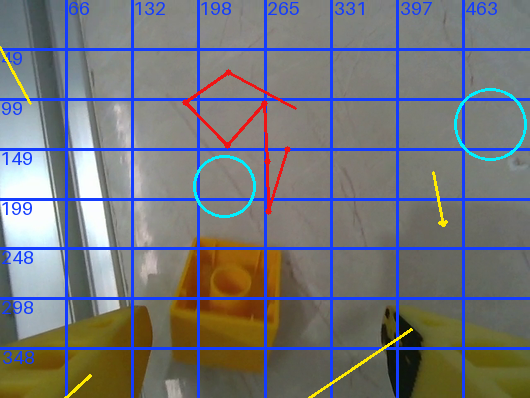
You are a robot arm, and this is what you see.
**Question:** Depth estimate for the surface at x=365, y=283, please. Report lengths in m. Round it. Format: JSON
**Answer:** {"estimate_m": 0.12}

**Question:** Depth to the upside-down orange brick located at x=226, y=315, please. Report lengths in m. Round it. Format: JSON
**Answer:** {"estimate_m": 0.10}

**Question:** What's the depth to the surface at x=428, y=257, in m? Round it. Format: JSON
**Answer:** {"estimate_m": 0.13}

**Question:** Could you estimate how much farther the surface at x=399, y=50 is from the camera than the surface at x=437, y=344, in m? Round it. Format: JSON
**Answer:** {"estimate_m": 0.07}

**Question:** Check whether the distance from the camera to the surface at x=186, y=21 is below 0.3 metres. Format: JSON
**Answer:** {"estimate": true}

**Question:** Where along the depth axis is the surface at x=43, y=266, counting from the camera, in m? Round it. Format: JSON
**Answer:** {"estimate_m": 0.12}

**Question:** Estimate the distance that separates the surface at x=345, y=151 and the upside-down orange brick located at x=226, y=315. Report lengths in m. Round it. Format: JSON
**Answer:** {"estimate_m": 0.08}

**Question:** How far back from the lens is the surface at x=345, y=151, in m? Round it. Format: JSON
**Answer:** {"estimate_m": 0.13}

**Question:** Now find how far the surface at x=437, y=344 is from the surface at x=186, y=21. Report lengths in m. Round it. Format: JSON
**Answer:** {"estimate_m": 0.14}

